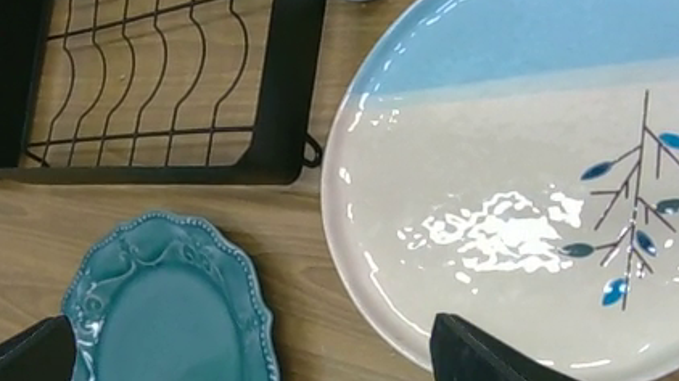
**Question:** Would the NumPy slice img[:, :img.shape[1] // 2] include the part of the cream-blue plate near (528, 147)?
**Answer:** No.

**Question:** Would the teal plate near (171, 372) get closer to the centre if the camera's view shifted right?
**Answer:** No.

